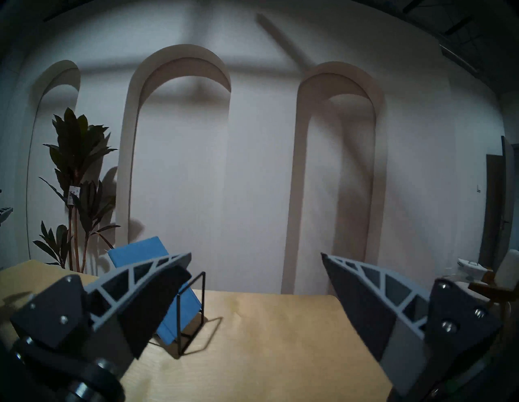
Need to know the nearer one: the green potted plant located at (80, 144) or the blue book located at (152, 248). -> The blue book is the nearer one.
